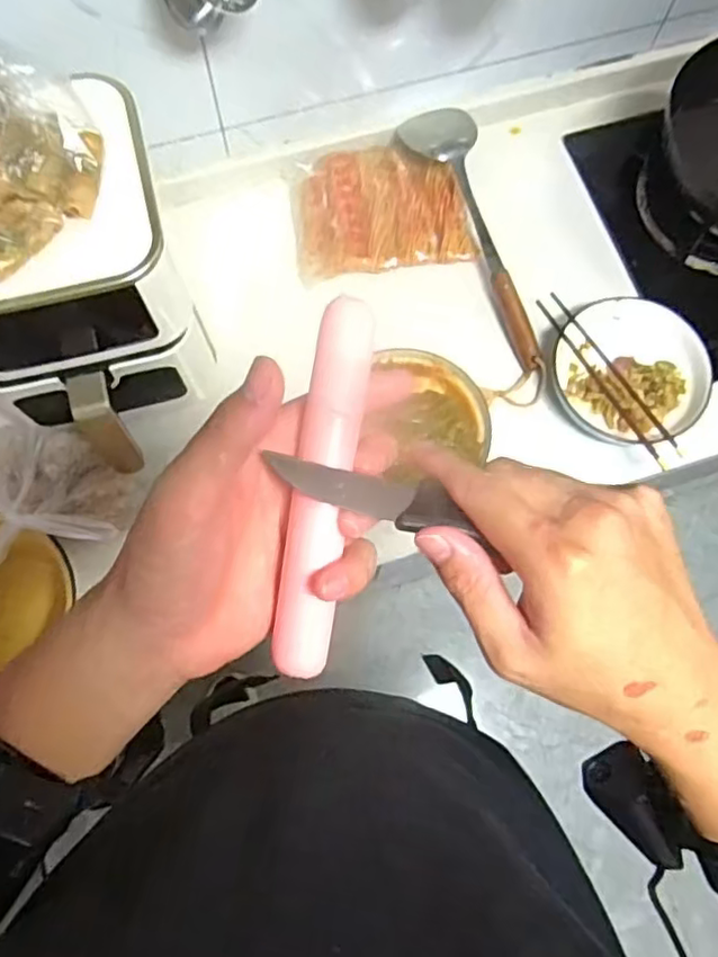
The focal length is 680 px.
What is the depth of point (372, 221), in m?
0.895
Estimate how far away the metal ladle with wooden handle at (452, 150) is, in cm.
87.1
